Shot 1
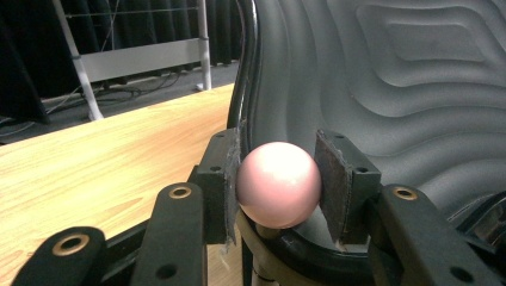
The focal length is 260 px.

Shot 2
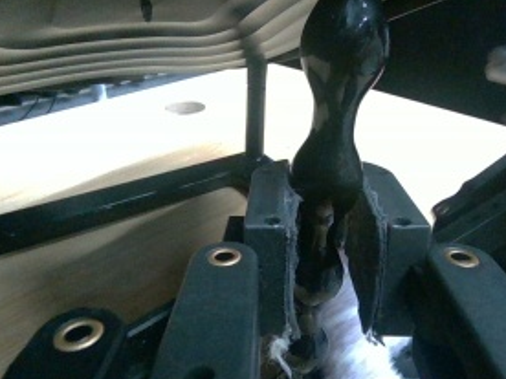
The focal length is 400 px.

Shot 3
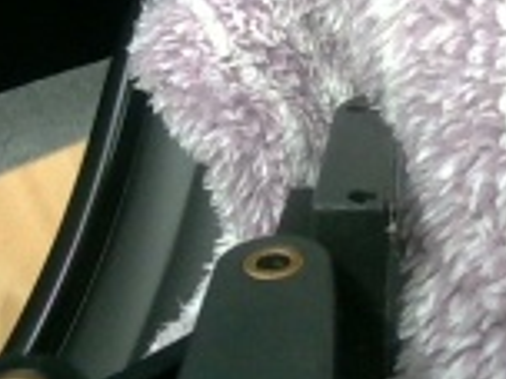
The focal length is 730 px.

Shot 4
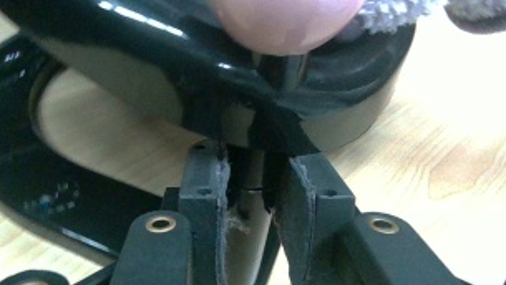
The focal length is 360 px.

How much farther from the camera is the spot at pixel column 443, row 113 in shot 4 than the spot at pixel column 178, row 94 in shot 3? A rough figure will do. 16 cm
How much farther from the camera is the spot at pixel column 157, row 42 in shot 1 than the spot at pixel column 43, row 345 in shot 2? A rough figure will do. 184 cm
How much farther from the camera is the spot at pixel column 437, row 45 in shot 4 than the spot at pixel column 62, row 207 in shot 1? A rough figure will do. 12 cm
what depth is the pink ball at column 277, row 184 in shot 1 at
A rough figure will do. 9 cm
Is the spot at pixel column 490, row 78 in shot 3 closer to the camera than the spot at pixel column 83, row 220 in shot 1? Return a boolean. true
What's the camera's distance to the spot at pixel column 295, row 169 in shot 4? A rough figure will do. 9 cm
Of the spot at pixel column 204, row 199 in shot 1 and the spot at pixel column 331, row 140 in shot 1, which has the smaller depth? the spot at pixel column 204, row 199 in shot 1
